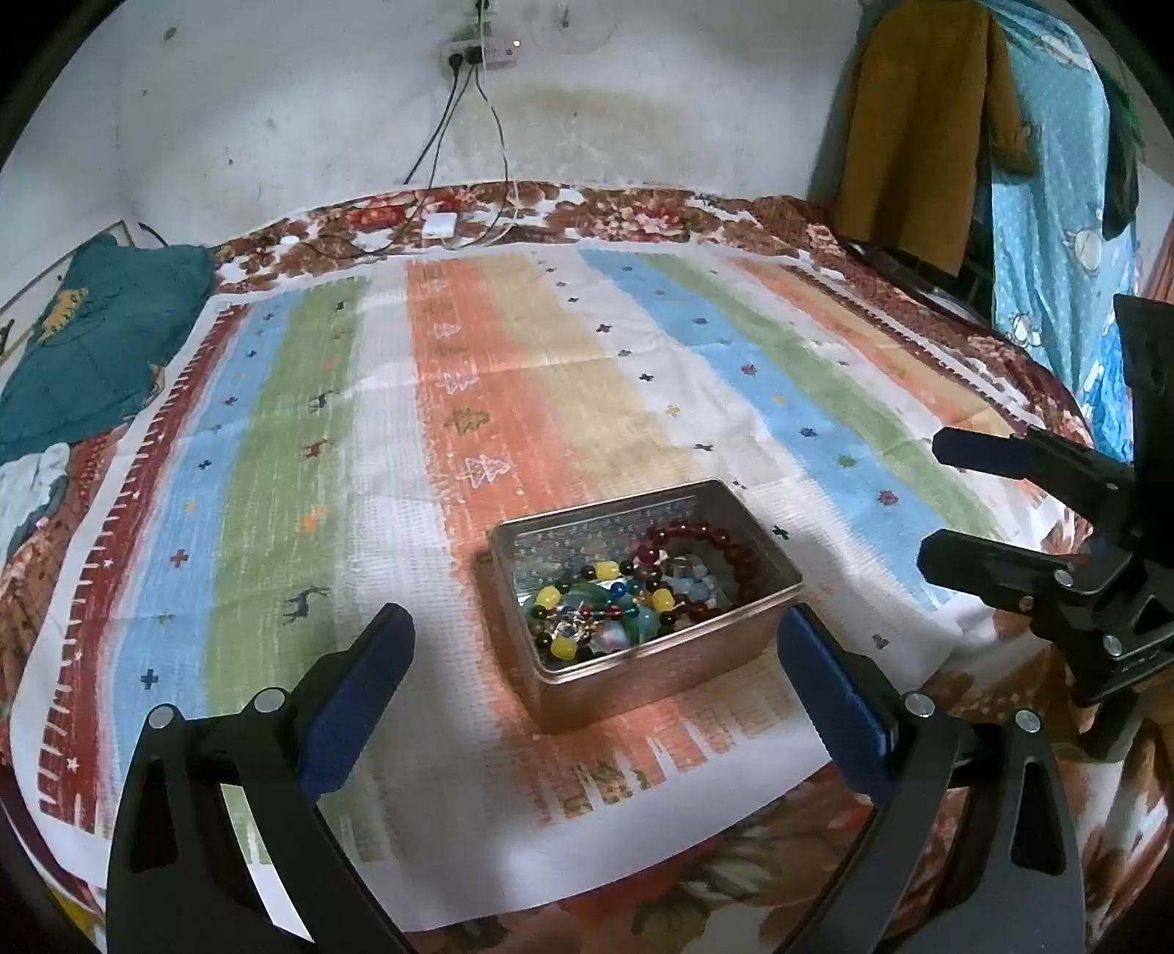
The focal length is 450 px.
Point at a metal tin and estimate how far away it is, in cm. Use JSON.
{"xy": [532, 548], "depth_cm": 24.7}
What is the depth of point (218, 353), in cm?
46.1
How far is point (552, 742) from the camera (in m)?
0.204
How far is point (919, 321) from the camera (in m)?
0.820
